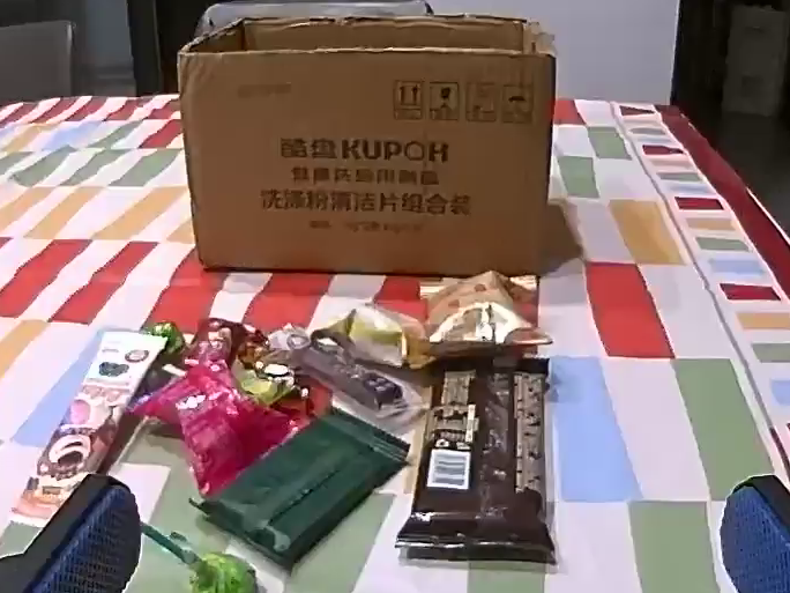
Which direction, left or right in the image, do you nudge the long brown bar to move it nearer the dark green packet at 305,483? Left.
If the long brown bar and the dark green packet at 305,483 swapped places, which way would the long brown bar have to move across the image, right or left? Left.
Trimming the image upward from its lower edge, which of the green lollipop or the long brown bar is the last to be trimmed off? The long brown bar.
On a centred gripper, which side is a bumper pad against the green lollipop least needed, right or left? Right.
